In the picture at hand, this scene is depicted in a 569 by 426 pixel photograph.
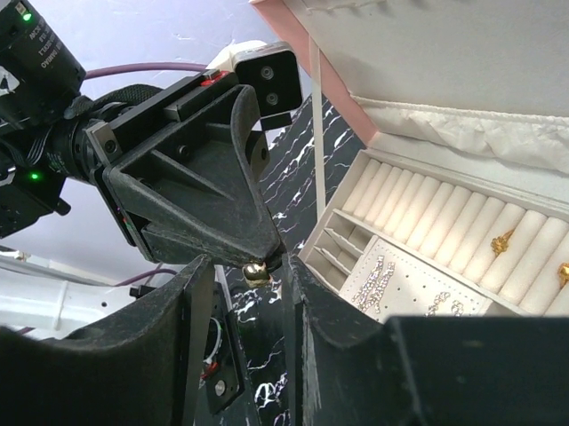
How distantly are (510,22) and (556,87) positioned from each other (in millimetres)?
42

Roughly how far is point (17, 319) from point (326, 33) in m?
0.435

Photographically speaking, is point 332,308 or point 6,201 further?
point 6,201

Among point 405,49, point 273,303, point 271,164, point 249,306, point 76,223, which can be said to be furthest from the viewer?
point 76,223

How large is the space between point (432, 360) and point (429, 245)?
28.4 centimetres

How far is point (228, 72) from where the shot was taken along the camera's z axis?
0.218 m

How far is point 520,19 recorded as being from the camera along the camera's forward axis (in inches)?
6.58

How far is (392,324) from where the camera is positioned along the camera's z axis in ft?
0.116

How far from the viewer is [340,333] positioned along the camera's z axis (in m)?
0.072

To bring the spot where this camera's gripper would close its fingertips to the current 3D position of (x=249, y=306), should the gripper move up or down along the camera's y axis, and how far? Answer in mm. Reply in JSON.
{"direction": "down", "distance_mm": 116}

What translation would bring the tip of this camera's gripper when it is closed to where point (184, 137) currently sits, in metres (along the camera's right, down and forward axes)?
(-0.035, -0.057, 0.042)

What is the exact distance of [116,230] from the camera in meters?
0.768

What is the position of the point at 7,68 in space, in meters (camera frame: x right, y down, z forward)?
(-0.141, -0.074, 0.188)

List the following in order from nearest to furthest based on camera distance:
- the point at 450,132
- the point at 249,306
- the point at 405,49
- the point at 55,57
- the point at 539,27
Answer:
the point at 539,27, the point at 55,57, the point at 405,49, the point at 450,132, the point at 249,306

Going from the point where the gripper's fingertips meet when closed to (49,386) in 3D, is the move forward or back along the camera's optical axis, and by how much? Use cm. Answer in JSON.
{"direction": "back", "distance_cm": 10.8}

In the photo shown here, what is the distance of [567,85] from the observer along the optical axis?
7.24 inches

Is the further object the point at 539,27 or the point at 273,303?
the point at 273,303

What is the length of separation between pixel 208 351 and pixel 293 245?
0.655 feet

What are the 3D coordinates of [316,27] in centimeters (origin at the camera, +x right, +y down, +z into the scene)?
(2.3, -13.7, 28.8)

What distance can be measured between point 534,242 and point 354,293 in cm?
13.2

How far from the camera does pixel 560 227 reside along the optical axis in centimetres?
23.8

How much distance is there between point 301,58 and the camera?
1.028 ft

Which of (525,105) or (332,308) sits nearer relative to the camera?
(332,308)

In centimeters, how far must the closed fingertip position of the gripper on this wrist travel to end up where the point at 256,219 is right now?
1.8

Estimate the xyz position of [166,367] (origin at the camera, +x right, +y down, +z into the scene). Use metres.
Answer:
(-0.024, 0.031, 0.076)

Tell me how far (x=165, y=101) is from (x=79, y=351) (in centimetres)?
17.8

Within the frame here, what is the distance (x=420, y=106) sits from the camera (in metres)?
0.281
